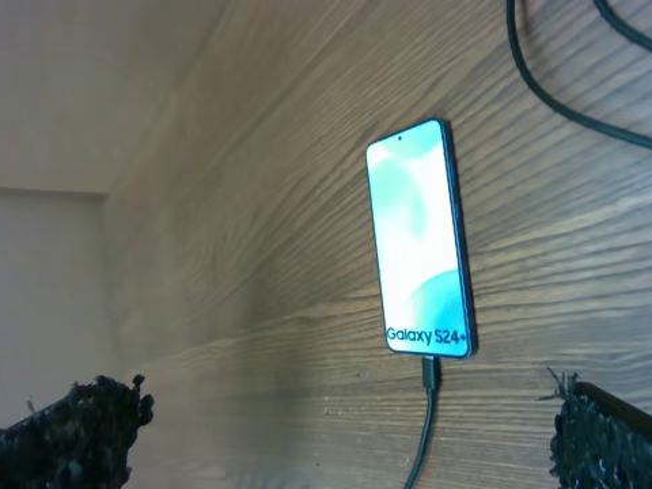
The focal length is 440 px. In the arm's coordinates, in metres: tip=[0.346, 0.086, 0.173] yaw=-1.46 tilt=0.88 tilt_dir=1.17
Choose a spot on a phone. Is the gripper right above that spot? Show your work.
Phone: at (429, 326)
Going straight down, the gripper lands at: (618, 302)
Error right in the picture ≈ -0.113 m
Error up in the picture ≈ -0.031 m
Picture right, in the arm's axes = (cos(yaw), sin(yaw)) = (cos(-1.46), sin(-1.46)) = (0.111, -0.994)
Picture up, in the arm's axes = (-sin(yaw), cos(yaw)) = (0.994, 0.111)
Move = error right × picture right + error up × picture up = -0.113 × (0.111, -0.994) + (-0.031) × (0.994, 0.111) = (-0.043, 0.109) m
Goal = tip + move = (0.346, 0.086) + (-0.043, 0.109) = (0.303, 0.195) m
Length of the move = √((-0.043)² + 0.109²) = 0.117 m
Lined up (within 0.02 m)? 0.117 ≥ 0.02, so no
